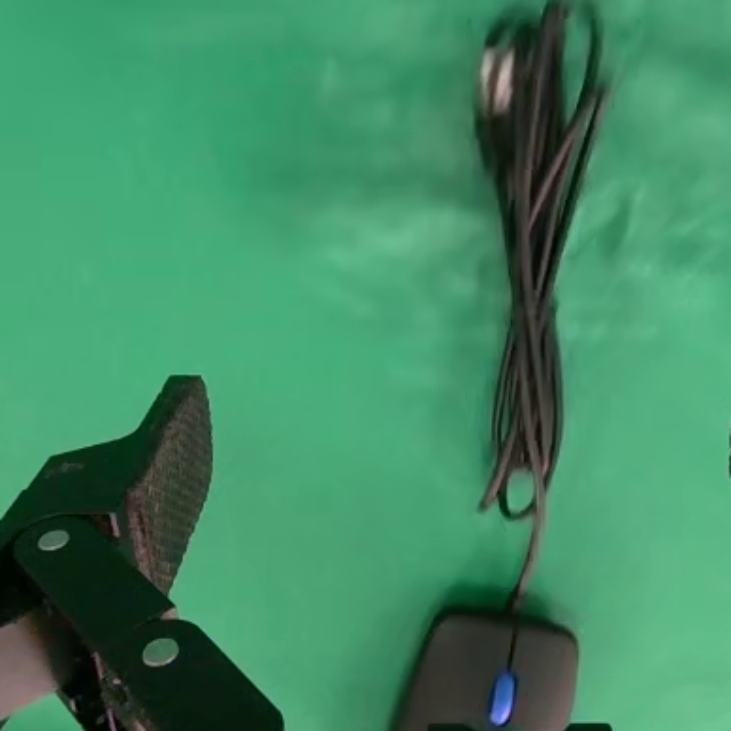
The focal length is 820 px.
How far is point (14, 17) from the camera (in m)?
0.20
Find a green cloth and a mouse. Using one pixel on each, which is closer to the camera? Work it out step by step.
Green cloth: at (49, 161), depth ≈ 21.2 cm
Mouse: at (492, 681), depth ≈ 26.7 cm
Depths: 21.2 < 26.7
Closer: green cloth
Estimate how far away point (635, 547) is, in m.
0.27
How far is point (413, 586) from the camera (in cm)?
26.1
